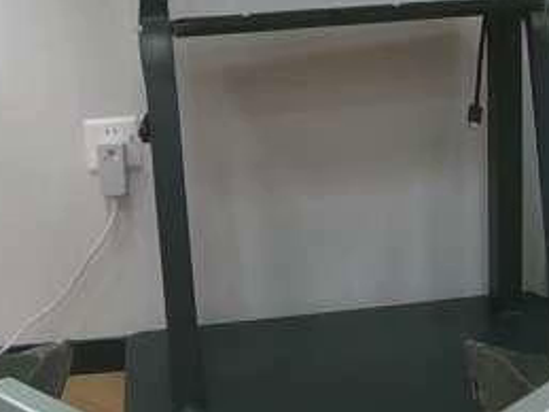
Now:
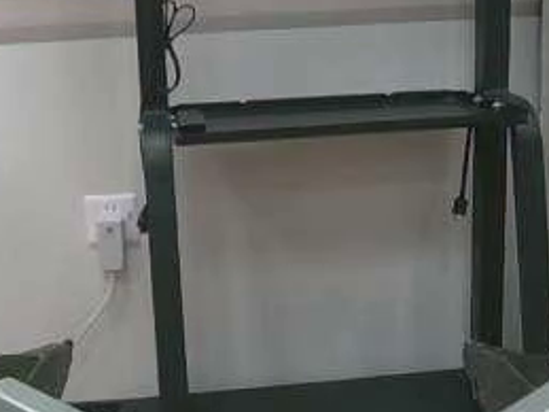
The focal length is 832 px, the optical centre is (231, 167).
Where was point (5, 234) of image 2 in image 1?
[3, 162]
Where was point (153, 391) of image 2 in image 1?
[160, 324]
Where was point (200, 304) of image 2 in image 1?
[207, 233]
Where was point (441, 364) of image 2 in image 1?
[458, 290]
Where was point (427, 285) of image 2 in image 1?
[442, 209]
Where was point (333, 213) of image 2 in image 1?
[343, 134]
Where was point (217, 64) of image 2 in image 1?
out of view
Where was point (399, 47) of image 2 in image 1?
out of view
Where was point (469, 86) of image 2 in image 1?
out of view
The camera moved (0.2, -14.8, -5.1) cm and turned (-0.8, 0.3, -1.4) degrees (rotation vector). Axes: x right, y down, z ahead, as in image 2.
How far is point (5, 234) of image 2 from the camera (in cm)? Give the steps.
In image 1: (3, 162)
Lens distortion: small
Corrected for the turn = (3, 162) rotated by (0.8, -0.3, 1.4) degrees = (-1, 145)
Parallax in y = 145 - 234 = -89 px
Pixels from centre = 145 - 167 = -22 px
Depth = (focal length × move down - pixels from centre × move ahead) / parallax = (832 × (-14.8) - (-22) × (-5.1)) / (-89) = (-12313.6 - 112.2) / (-89) = -12425.8 / (-89) = 139.6 cm
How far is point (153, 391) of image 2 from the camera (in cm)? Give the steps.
In image 1: (160, 324)
Lens distortion: small
Corrected for the turn = (160, 324) rotated by (0.8, -0.3, 1.4) degrees = (152, 310)
Parallax in y = 310 - 391 = -81 px
Pixels from centre = 310 - 167 = 143 px
Depth = (focal length × move down - pixels from centre × move ahead) / parallax = (832 × (-14.8) - 143 × (-5.1)) / (-81) = (-12313.6 - (-729.3)) / (-81) = -11584.3 / (-81) = 143.0 cm
